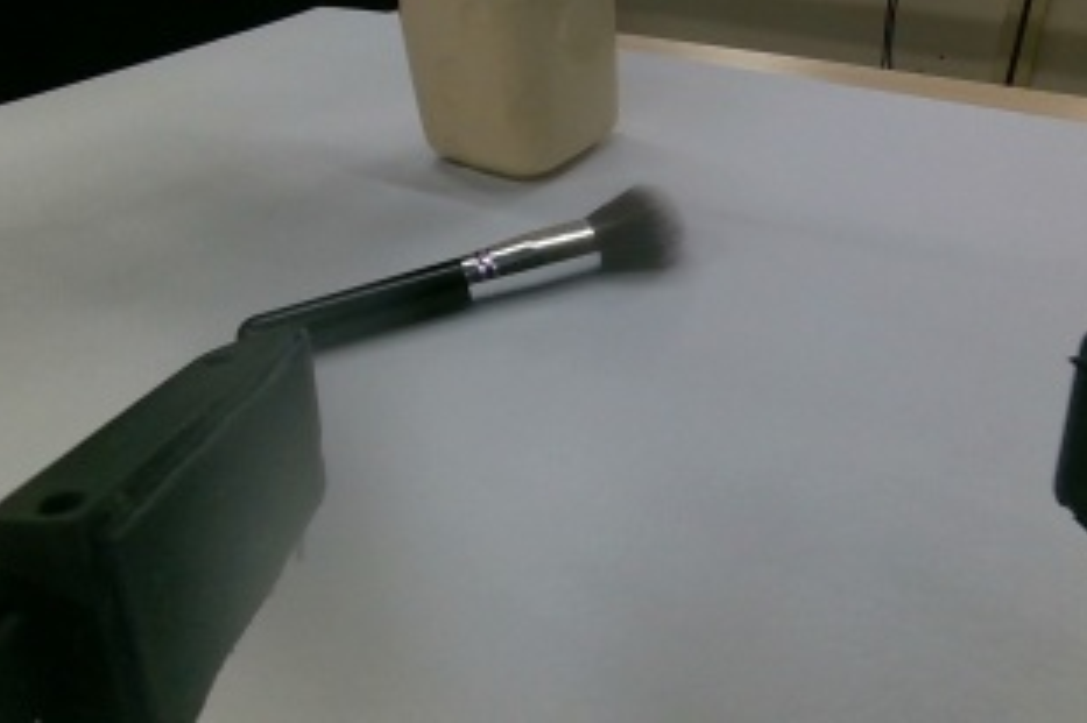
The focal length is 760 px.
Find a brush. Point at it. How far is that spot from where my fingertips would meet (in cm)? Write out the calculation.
Where the fingertips would meet: at (677, 346), depth ≈ 11.2 cm
Brush: at (627, 235), depth ≈ 28.8 cm
Ahead = object depth − fingertip depth = 28.8 − 11.2 = 17.6 cm
Right of the fingertips ≈ -0.5 cm
Down from the fingertips ≈ -3.2 cm
Total distance = √(ahead² + right² + down²) = √(17.6² + (-0.5)² + (-3.2)²) = 17.9 cm
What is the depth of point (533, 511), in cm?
20.3
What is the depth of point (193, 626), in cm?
6.5
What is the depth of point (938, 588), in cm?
17.6
